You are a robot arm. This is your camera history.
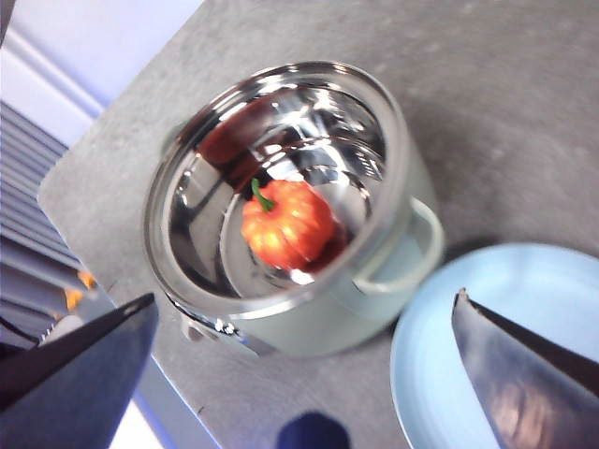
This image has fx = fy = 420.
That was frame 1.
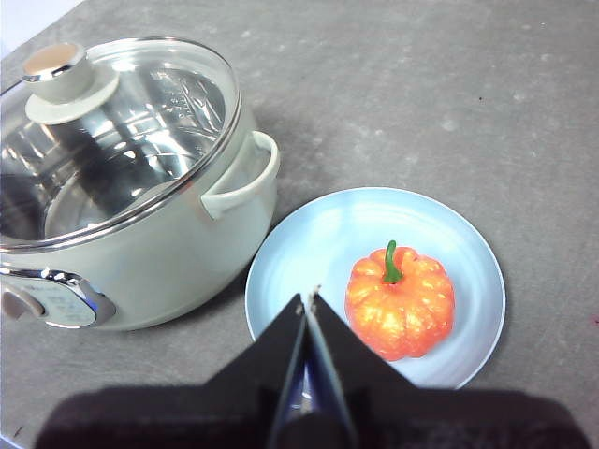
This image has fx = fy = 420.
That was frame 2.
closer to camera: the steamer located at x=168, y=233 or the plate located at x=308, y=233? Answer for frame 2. The steamer.
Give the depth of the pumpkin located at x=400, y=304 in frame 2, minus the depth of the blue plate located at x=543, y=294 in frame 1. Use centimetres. -5.5 centimeters.
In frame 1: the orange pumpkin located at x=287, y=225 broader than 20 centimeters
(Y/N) N.
